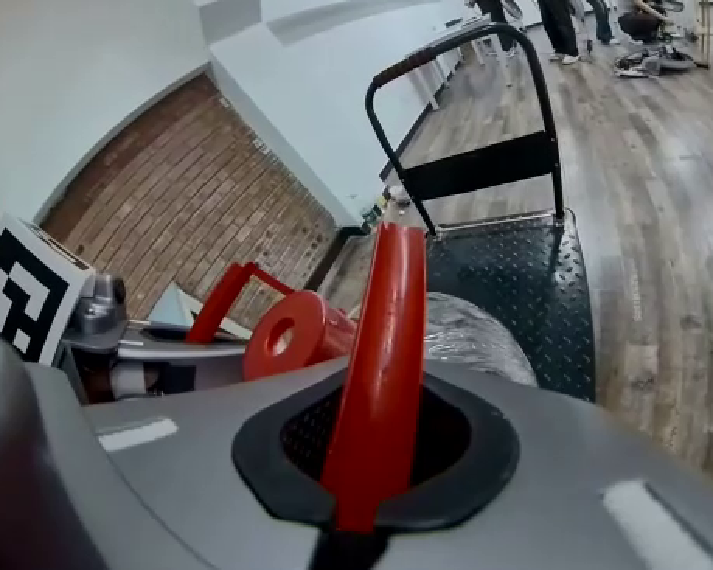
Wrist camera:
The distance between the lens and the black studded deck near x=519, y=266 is 64.7 centimetres.
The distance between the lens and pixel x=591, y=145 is 75.0 centimetres.
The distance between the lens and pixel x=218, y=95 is 93.4 centimetres.
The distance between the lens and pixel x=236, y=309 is 124.3 centimetres.
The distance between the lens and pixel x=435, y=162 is 62.1 centimetres.
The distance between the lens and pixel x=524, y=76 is 144.4 centimetres.
